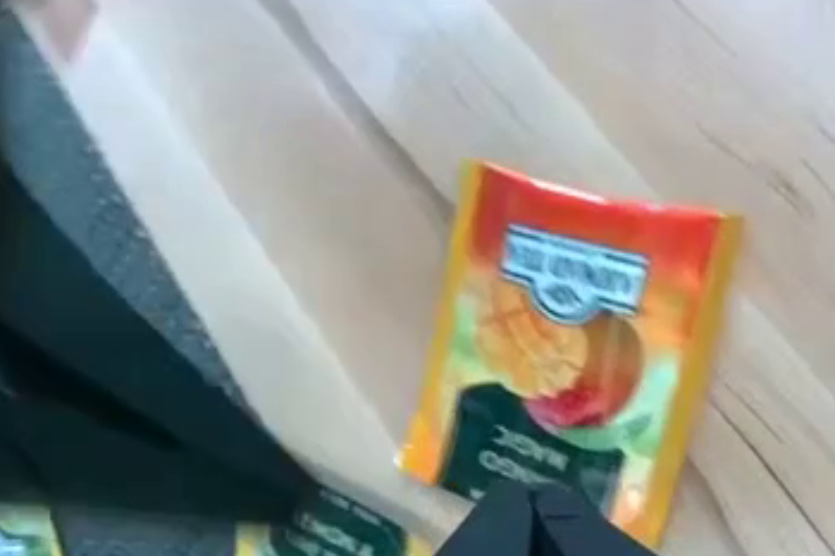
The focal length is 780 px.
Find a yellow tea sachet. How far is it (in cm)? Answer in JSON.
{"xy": [590, 275], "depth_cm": 17.0}
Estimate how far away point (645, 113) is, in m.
0.162
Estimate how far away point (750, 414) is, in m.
0.156
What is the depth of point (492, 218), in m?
0.180
